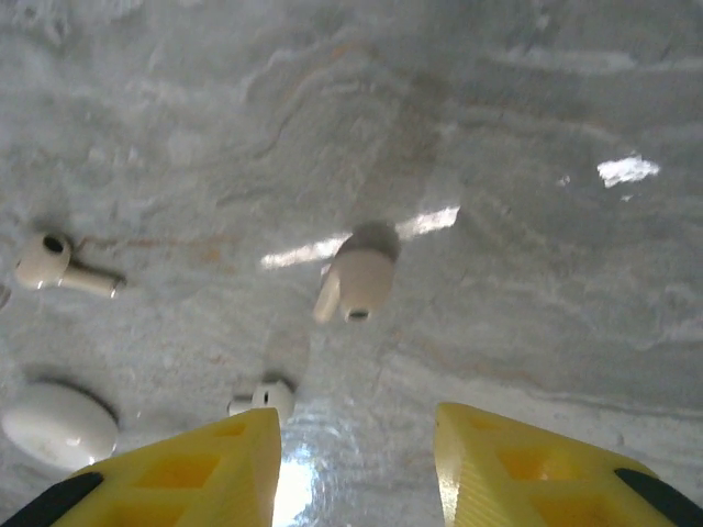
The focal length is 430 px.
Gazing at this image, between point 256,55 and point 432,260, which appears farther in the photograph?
point 432,260

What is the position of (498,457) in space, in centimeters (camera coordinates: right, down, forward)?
(2.3, 3.1, 6.9)

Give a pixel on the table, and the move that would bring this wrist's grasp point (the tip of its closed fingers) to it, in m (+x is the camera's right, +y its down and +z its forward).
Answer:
(526, 132), offset (0.034, -0.062, -0.007)

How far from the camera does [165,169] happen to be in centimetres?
11.2

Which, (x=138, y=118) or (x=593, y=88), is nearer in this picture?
(x=593, y=88)

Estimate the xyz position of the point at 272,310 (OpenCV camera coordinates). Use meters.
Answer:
(-0.025, 0.015, 0.134)

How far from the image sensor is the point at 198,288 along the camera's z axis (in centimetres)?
13.6

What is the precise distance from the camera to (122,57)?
9.6 cm

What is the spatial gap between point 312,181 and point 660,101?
7.2 cm

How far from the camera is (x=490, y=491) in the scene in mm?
59

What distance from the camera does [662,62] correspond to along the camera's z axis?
74mm

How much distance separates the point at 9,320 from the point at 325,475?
0.482 ft

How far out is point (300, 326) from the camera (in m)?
0.136

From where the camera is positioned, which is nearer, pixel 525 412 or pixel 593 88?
pixel 593 88

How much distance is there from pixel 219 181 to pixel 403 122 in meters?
0.050

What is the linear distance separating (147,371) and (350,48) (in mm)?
147

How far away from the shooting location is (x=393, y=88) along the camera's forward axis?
87 mm

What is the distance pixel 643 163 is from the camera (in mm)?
85
